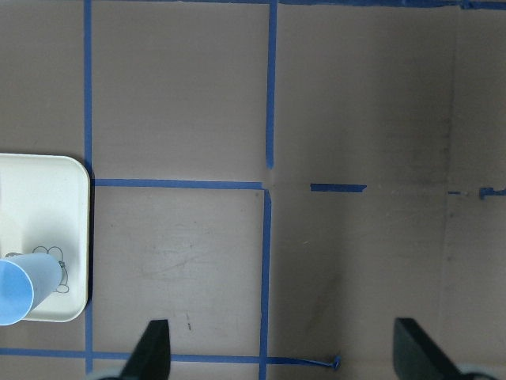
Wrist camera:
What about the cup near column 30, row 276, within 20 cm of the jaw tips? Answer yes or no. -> no
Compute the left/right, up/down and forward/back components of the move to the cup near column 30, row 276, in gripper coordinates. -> left 26.7 cm / down 6.5 cm / forward 24.9 cm
